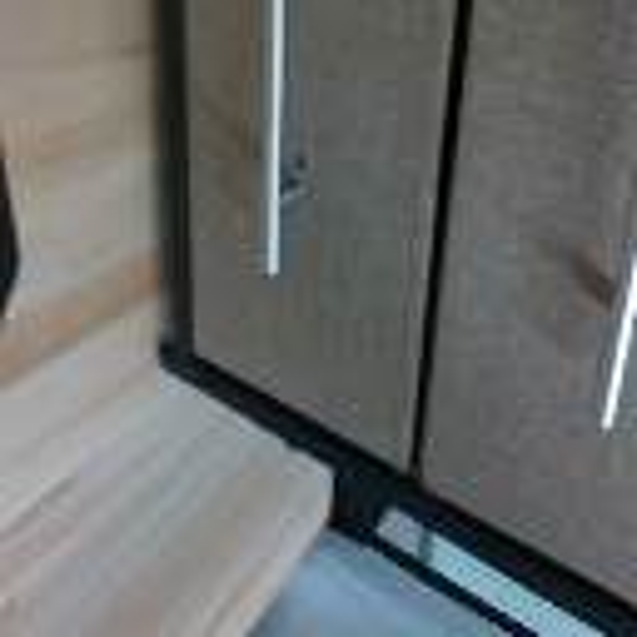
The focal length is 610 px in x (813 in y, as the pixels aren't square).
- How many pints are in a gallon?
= Eight pints
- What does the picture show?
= A slightly blurry close-up shows brownish-grey cabinet doors with silver bar handles in a black frame, next to pale wooden surfaces.
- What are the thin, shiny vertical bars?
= Door handles
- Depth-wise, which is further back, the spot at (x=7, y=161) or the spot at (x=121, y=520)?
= spot at (x=121, y=520)
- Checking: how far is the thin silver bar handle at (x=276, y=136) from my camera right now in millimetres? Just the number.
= 393
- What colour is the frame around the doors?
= The frame around the doors is black.
